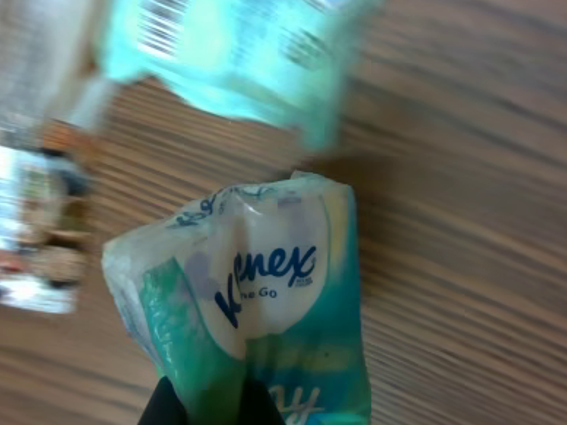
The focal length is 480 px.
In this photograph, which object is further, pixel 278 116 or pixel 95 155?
pixel 95 155

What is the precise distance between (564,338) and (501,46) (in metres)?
0.088

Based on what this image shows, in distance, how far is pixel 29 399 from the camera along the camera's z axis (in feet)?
0.637

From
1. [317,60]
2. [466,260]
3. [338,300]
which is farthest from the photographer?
[466,260]

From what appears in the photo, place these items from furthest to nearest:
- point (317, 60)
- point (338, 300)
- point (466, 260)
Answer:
point (466, 260) > point (317, 60) > point (338, 300)

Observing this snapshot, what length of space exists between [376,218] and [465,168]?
2.9 centimetres

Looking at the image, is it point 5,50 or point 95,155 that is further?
point 95,155

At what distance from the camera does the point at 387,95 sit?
14.9cm

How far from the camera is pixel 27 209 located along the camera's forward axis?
6.18 inches

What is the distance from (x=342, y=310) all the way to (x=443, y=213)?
64mm

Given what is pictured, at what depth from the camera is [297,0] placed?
0.416 feet

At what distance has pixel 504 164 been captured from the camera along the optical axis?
0.146 meters

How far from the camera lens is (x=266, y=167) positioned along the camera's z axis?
159 millimetres

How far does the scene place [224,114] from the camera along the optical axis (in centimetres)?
15.4

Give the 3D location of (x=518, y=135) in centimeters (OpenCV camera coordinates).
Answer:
(6.6, -2.2, 14.5)

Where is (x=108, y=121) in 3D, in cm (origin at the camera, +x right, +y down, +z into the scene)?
(-6.4, -3.3, 16.7)

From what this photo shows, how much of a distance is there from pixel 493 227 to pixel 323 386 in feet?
0.261

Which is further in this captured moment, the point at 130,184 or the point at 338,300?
the point at 130,184

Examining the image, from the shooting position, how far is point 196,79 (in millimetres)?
146

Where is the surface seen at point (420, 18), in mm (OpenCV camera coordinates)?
(39, -56, 144)

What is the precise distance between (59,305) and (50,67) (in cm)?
9.1

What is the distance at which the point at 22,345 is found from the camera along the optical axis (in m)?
0.190
